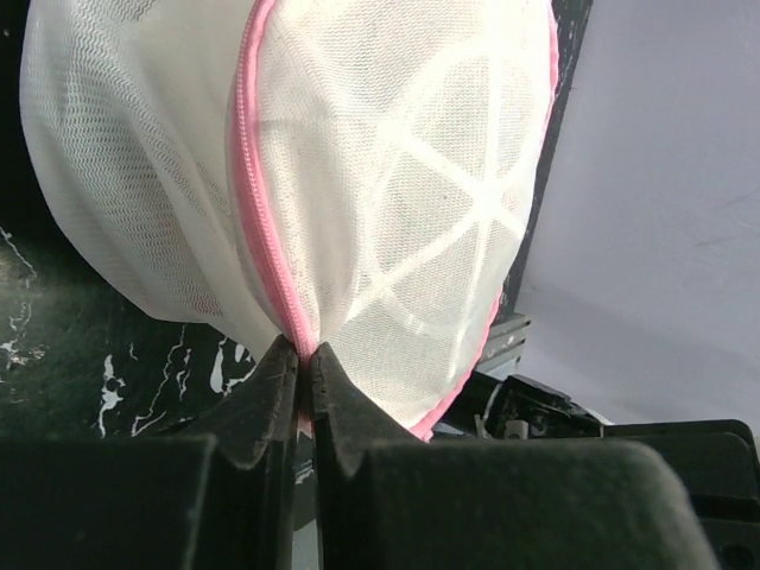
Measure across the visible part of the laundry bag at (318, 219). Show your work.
Actual size ≈ 15.6 cm
Endpoints: (56, 219), (526, 219)
Size in pixels = 526 - 56 = 470 px
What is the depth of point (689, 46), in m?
0.594
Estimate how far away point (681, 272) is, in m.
0.613
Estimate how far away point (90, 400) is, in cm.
22.2
